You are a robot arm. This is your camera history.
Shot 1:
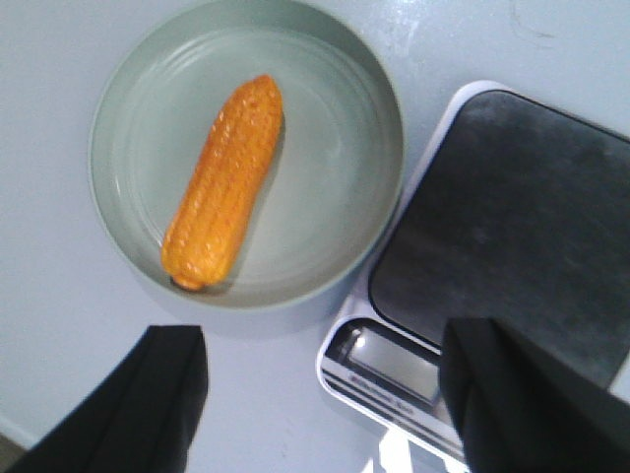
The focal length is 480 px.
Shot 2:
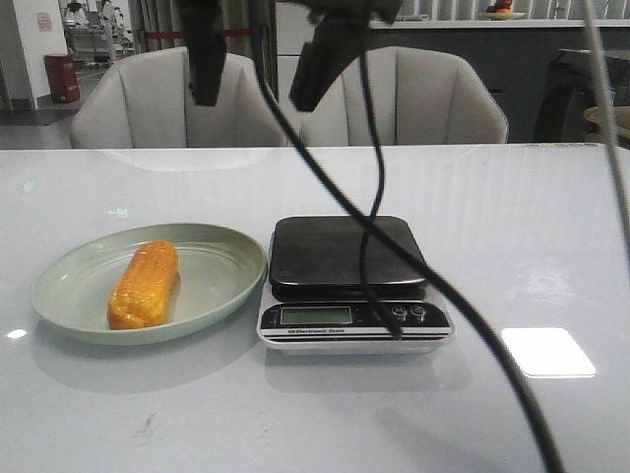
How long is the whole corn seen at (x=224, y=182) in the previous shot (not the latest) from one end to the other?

About 134 mm

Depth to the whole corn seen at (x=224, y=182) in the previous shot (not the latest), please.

About 278 mm

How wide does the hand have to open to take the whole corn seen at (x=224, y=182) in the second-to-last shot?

About 40 mm

